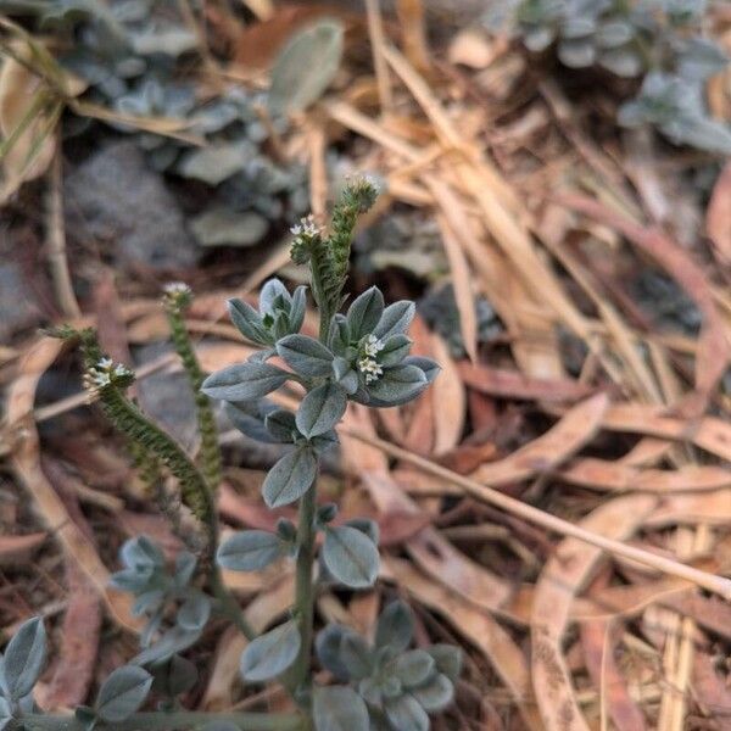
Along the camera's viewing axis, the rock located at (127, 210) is 0.394 meters out.
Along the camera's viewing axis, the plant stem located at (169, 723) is 0.298 meters out.
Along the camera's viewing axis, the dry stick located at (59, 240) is 0.383 meters out.
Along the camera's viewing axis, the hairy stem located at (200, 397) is 0.307 meters out.
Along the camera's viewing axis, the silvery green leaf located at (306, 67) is 0.410 meters out.
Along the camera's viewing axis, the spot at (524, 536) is 0.346 meters out.
